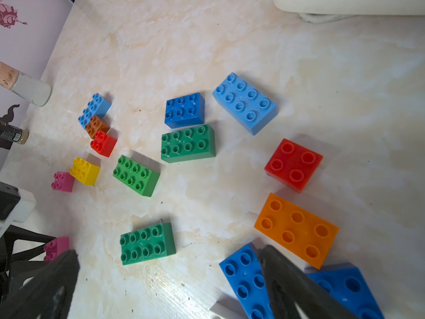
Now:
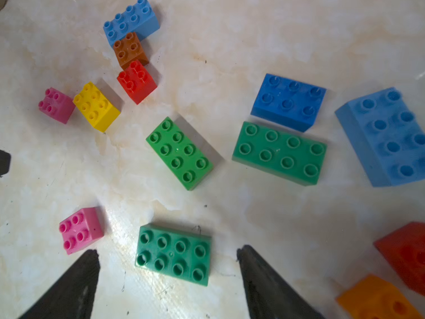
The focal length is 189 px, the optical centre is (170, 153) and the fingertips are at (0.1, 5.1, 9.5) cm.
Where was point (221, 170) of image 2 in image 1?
[164, 173]
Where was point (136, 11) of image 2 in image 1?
[93, 102]
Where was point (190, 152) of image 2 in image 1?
[137, 169]
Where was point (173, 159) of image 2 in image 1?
[129, 179]
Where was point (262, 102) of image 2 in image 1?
[167, 118]
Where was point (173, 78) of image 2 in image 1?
[125, 130]
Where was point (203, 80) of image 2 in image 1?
[141, 122]
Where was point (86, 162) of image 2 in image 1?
[87, 211]
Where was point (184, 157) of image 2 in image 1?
[134, 175]
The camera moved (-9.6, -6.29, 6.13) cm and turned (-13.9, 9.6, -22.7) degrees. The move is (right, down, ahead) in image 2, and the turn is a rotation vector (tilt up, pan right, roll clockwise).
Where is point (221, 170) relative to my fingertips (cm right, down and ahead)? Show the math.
Match in image 1: (164, 173)
Lens distortion: small
Without the rotation = (164, 173) rotated by (13.9, -9.6, 22.7) degrees = (134, 118)
Disparity in x = 134 − 221 = -87 px
Pixels from centre = 134 − 170 = -36 px
Depth = (focal length × move right − pixels from centre × move ahead) ÷ disparity = (189 × (-9.6) − (-36) × 6.13) ÷ (-87) = (-1814.4 − (-220.68)) ÷ (-87) = -1593.72 ÷ (-87) = 18.3 cm
Right of the camera ≈ 5.0 cm
Down from the camera ≈ 1.5 cm
Offset = (right, down, depth) − fingertips = (5.0, 1.5, 18.3) − (0.1, 5.1, 9.5) = (4.9, -3.6, 8.8) cm
Is that point where the fingertips would close? no
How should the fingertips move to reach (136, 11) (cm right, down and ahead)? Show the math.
Match in image 1: (93, 102)
Lens distortion: small
Without the rotation = (93, 102) rotated by (13.9, -9.6, 22.7) degrees = (83, 2)
Disparity in x = 83 − 136 = -53 px
Pixels from centre = 83 − 170 = -87 px
Depth = (focal length × move right − pixels from centre × move ahead) ÷ disparity = (189 × (-9.6) − (-87) × 6.13) ÷ (-53) = (-1814.4 − (-533.31)) ÷ (-53) = -1281.09 ÷ (-53) = 24.2 cm
Right of the camera ≈ -4.3 cm
Down from the camera ≈ -16.9 cm
Offset = (right, down, depth) − fingertips = (-4.3, -16.9, 24.2) − (0.1, 5.1, 9.5) = (-4.4, -22.0, 14.7) cm
Is that point where the fingertips would close? no
